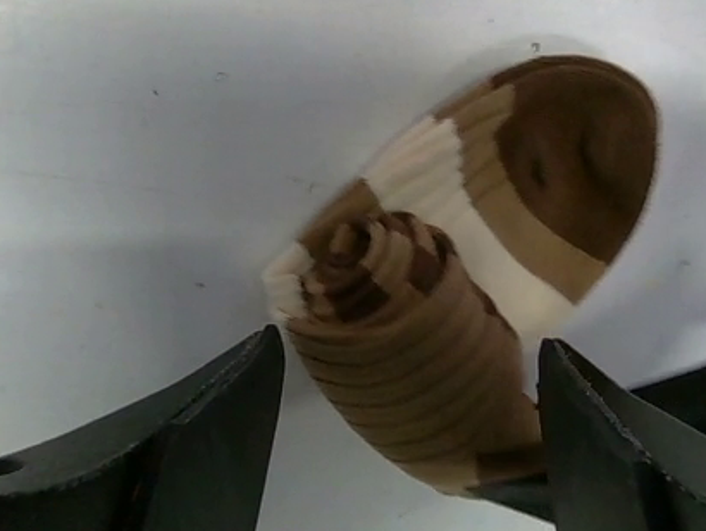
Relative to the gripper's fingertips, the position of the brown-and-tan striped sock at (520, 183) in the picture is higher.
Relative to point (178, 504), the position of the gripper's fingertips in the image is higher.
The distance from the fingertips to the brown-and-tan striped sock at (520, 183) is 6 cm.
